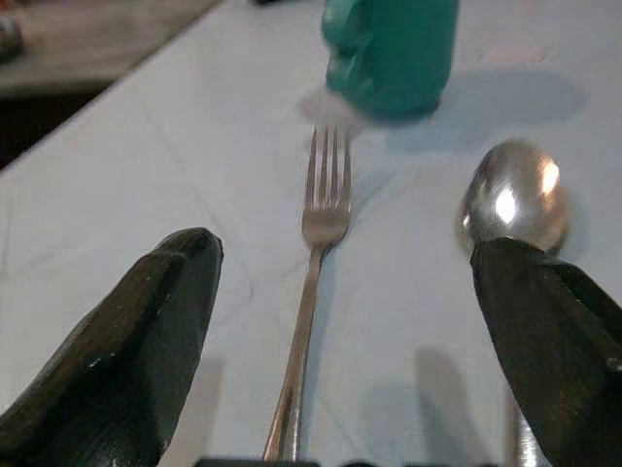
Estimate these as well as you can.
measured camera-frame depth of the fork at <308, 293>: 16 centimetres
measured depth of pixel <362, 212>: 20 centimetres
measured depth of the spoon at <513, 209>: 16 centimetres
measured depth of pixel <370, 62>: 21 centimetres
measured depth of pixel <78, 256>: 20 centimetres
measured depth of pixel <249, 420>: 13 centimetres
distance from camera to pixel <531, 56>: 30 centimetres
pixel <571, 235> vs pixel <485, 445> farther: Pixel <571, 235>
